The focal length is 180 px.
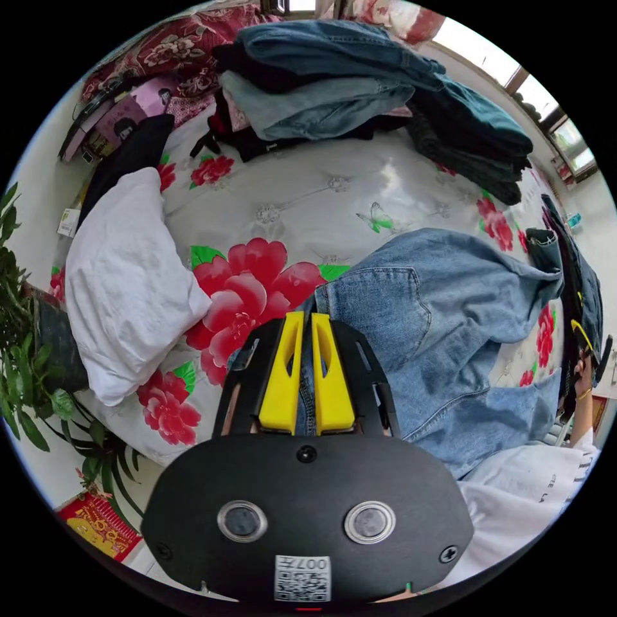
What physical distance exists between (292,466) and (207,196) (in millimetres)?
384

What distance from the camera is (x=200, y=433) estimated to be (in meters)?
0.229

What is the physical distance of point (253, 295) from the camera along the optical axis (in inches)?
9.76

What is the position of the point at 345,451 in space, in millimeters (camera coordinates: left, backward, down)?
(-11, -47, 44)

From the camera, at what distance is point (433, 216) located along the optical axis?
27.4 cm

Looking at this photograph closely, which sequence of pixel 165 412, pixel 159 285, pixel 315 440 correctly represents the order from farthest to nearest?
pixel 165 412 → pixel 159 285 → pixel 315 440

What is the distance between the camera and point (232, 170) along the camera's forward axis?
0.867 feet

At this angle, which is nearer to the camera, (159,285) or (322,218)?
(159,285)

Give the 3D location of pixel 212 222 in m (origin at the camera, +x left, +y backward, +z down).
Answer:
(0.168, -0.254, -0.154)

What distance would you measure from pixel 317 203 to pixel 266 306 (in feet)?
0.606

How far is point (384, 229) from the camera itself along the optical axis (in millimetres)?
265

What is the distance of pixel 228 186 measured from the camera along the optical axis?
26.1cm

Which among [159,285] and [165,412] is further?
[165,412]

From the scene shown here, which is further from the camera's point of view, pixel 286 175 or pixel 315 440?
pixel 286 175

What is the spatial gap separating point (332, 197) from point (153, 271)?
0.931 ft

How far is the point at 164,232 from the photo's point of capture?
168 mm

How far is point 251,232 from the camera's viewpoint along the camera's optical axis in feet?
0.836

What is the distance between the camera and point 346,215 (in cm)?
26.4

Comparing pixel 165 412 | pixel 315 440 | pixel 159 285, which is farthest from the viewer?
pixel 165 412

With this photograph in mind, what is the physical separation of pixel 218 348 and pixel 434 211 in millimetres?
457

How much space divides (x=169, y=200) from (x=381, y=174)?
0.431 m

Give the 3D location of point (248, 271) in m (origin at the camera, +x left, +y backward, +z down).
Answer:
(0.093, -0.250, -0.061)

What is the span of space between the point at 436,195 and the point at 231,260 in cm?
42.6
